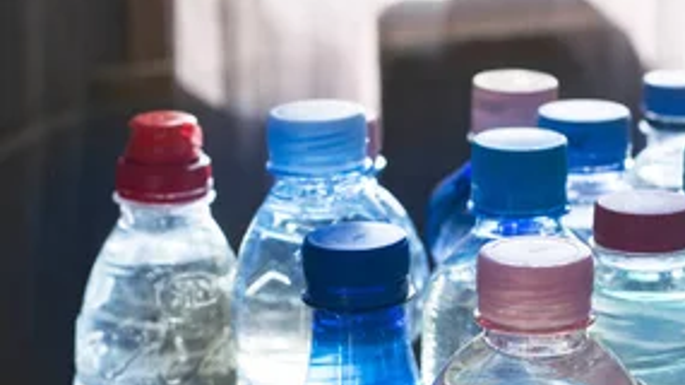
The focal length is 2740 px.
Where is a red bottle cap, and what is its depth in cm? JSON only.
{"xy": [164, 160], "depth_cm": 86.4}
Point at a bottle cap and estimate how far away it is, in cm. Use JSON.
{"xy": [534, 285], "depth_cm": 73.3}
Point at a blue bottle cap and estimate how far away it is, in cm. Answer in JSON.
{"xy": [356, 265], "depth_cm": 78.0}
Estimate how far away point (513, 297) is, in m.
0.736
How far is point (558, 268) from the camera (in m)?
0.734
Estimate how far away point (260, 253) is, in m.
0.923
